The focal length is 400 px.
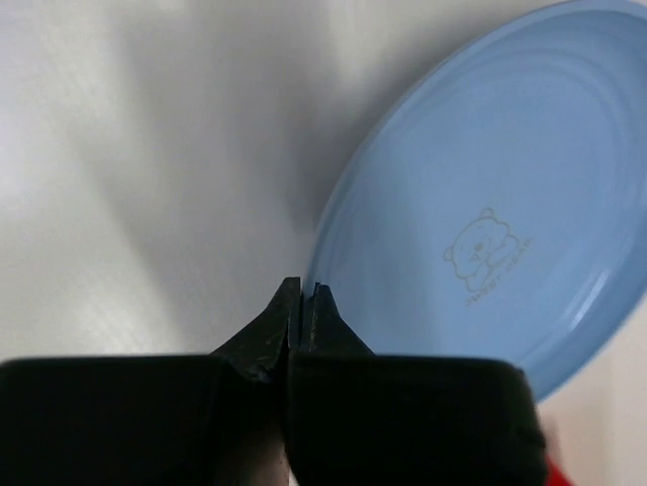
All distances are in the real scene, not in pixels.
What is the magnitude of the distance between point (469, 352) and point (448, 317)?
30mm

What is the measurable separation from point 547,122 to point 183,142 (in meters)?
0.144

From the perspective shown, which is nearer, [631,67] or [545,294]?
[631,67]

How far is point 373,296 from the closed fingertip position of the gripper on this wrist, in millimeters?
35

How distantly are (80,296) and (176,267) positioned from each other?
38 millimetres

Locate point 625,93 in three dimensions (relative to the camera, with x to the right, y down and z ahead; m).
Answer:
(0.125, -0.063, 0.163)

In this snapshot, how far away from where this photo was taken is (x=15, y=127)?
12.5 cm

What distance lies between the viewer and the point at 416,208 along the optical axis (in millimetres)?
162

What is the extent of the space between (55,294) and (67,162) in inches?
2.10

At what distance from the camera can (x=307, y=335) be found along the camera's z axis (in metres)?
0.093

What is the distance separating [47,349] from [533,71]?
22.1 cm

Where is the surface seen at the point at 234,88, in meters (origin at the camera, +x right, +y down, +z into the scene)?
(-0.031, -0.055, 0.138)

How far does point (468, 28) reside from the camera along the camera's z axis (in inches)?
5.92

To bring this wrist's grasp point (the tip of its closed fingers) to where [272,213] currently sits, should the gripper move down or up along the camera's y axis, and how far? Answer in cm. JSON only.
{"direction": "up", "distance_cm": 3.0}

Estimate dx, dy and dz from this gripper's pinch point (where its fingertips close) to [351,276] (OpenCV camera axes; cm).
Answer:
(1.7, -0.4, 1.2)

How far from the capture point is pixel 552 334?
224 millimetres

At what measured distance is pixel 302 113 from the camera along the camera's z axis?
0.148m

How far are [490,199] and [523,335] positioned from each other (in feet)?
0.301

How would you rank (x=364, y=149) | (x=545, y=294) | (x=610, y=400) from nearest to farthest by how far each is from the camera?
(x=364, y=149) < (x=545, y=294) < (x=610, y=400)

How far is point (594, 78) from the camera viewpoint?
0.513ft

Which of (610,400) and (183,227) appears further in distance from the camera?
(610,400)

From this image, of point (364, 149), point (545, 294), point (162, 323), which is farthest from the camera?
point (545, 294)

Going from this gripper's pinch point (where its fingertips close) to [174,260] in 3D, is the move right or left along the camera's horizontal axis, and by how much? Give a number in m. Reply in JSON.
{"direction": "left", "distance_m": 0.054}

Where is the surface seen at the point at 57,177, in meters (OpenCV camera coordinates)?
(-0.091, -0.024, 0.134)

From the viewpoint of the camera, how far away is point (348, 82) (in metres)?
0.147

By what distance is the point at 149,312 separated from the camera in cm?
16.6
